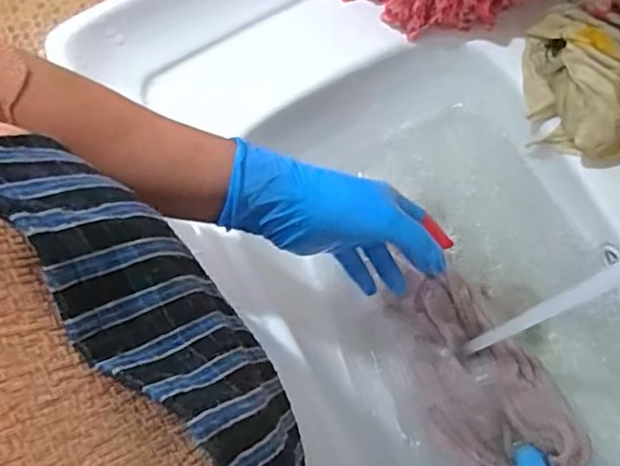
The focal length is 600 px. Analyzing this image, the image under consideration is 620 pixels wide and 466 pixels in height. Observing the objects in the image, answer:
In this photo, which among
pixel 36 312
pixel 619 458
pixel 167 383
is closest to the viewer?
pixel 36 312

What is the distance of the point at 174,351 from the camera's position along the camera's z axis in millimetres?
231

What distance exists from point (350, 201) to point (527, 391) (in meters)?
0.276

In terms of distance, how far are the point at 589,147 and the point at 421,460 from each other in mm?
310

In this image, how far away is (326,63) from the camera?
1.911 feet

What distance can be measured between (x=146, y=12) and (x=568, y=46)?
36.2 centimetres

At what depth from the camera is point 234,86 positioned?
57.9 centimetres

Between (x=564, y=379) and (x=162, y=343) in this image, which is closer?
(x=162, y=343)

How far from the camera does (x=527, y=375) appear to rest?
1.752 feet

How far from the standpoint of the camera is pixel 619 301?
0.517 meters

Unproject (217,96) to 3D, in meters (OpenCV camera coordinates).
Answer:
(-0.083, -0.124, 0.577)

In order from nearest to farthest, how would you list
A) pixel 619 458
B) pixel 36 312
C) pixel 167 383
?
1. pixel 36 312
2. pixel 167 383
3. pixel 619 458

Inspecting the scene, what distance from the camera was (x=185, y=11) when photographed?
1.824 feet

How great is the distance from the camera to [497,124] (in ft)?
1.950

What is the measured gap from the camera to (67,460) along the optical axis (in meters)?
0.177

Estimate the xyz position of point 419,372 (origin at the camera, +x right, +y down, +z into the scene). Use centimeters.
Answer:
(10.3, 13.1, 54.5)

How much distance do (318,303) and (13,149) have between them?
0.356 meters

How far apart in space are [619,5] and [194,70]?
37.1 centimetres

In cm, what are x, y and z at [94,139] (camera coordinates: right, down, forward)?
(-11.7, -5.0, 34.6)

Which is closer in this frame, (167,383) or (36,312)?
(36,312)

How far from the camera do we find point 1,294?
191mm

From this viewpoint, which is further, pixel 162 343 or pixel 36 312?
pixel 162 343

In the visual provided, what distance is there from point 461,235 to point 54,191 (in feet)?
1.358
